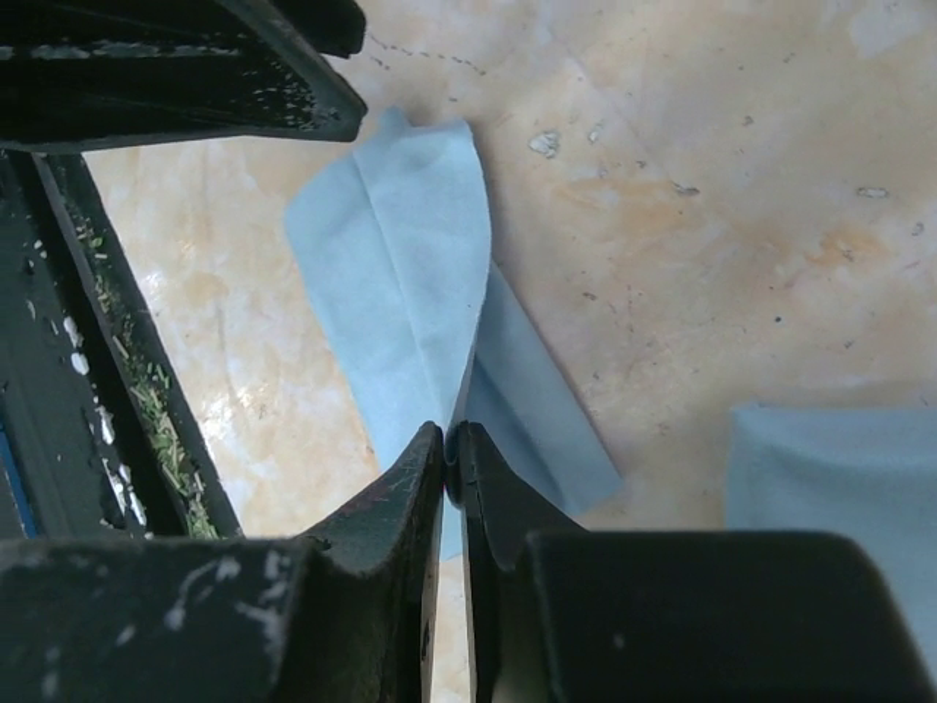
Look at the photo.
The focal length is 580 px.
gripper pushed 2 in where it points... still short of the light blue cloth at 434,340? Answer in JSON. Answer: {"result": false}
